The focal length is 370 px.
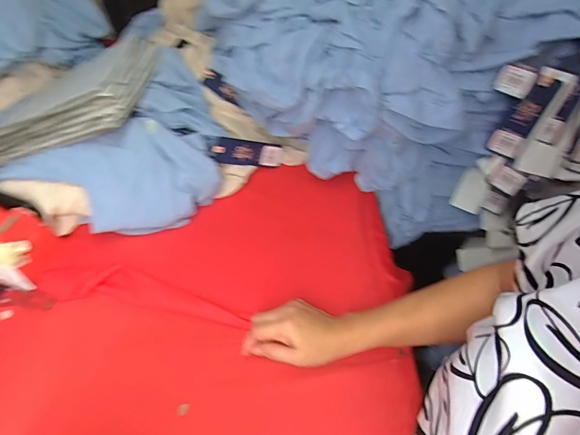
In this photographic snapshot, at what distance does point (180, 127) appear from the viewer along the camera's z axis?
581mm

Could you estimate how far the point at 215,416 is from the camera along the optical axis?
42.6 centimetres

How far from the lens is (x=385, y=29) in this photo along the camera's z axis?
1.489 feet

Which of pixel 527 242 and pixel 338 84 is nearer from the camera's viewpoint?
pixel 527 242

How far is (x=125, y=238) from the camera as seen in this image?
1.801 ft

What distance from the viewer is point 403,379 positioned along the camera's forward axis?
0.445 m

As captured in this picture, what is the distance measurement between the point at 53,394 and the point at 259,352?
0.776 ft

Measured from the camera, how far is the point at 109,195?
1.679 ft

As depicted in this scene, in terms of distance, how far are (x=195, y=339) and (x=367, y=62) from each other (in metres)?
0.418

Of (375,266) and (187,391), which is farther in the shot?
(375,266)

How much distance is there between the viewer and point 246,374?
1.479 ft

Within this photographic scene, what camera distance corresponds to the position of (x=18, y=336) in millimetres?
459

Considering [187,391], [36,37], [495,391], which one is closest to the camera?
[495,391]

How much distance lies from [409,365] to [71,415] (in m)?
0.393

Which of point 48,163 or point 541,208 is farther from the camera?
point 48,163

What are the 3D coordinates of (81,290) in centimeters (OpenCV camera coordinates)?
(-28.2, 9.9, 49.9)

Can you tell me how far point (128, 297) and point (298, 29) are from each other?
1.396 feet

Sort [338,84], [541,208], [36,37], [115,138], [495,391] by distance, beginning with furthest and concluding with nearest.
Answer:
[36,37], [115,138], [338,84], [541,208], [495,391]

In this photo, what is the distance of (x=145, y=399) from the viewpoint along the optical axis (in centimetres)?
42.4

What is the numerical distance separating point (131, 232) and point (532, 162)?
22.51 inches

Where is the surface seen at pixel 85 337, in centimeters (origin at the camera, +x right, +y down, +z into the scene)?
(-25.6, 15.0, 46.1)

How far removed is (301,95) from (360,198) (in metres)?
0.198

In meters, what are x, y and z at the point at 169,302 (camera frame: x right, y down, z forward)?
(-0.161, 0.114, 0.491)
